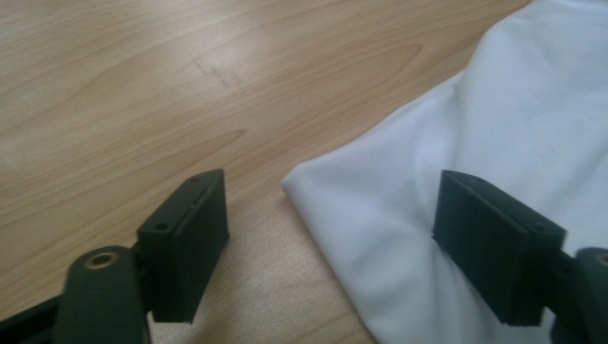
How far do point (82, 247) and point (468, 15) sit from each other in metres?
0.207

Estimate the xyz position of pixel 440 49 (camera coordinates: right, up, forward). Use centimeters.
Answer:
(6.8, 6.1, 15.3)

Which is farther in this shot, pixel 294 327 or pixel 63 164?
pixel 63 164

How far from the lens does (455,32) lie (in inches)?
6.30

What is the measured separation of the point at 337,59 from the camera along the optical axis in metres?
0.148

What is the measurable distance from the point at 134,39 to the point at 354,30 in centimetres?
11.0

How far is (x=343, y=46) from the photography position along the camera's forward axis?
0.500 feet

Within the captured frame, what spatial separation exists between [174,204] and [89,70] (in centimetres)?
11.1

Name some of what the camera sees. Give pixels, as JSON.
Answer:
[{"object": "white garment", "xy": [516, 144]}]

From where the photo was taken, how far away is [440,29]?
0.529 ft

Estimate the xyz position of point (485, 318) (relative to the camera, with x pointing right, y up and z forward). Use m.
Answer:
(0.046, -0.037, 0.079)

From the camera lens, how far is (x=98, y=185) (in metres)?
0.112

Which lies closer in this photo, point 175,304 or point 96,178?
point 175,304

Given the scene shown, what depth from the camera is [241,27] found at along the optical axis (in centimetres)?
15.8

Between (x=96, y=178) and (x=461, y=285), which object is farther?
(x=96, y=178)

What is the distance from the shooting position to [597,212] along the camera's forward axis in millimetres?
92

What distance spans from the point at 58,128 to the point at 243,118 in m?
0.074

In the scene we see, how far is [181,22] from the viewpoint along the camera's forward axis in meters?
0.160
